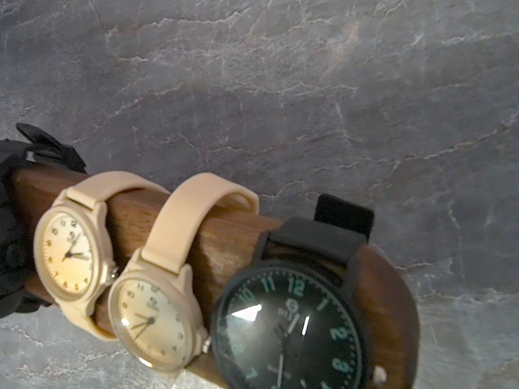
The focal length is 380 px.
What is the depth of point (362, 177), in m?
0.172
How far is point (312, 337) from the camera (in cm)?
9.0
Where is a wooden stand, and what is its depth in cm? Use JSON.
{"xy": [226, 239], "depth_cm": 10.9}
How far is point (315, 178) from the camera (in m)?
0.181
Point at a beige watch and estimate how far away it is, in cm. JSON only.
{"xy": [155, 314], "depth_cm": 11.1}
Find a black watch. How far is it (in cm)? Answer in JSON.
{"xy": [290, 335], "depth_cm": 9.3}
